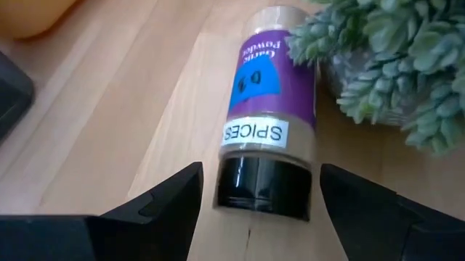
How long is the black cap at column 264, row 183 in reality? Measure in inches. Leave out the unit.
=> 1.5
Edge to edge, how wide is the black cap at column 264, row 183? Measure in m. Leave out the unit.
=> 0.021
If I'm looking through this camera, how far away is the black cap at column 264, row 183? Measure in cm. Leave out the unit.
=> 9.3
